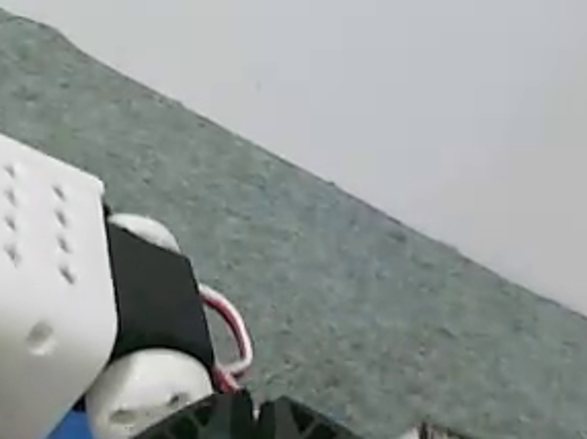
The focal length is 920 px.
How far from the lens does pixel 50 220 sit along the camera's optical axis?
183 millimetres

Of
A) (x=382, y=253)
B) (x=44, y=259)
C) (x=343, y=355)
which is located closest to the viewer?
(x=44, y=259)

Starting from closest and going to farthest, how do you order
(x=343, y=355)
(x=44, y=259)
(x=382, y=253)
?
(x=44, y=259)
(x=343, y=355)
(x=382, y=253)

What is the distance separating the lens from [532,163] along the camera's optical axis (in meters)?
0.606

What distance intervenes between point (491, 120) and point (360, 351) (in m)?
0.190

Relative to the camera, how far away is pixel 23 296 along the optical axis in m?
0.168

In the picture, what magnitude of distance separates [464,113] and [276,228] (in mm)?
147

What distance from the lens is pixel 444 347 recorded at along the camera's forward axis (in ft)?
1.789

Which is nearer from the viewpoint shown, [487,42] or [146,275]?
[146,275]

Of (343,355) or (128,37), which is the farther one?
(128,37)

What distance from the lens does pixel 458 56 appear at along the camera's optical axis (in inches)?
23.39

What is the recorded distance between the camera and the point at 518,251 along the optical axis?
633 mm

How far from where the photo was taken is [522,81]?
0.586 meters

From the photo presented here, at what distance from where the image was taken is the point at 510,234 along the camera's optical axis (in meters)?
0.632

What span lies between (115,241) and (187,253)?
34.3 cm

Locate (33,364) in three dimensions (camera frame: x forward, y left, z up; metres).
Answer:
(0.171, 0.048, -0.027)

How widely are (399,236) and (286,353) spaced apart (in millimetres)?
173

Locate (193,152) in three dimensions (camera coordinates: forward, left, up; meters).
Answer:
(0.624, 0.067, 0.045)

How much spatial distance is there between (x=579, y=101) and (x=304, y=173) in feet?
0.637

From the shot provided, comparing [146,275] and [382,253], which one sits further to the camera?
[382,253]

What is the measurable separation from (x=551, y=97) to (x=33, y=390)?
47.3 centimetres

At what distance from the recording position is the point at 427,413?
19.27 inches

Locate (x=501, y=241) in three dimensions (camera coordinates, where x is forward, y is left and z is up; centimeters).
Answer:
(63.5, -14.5, -1.5)
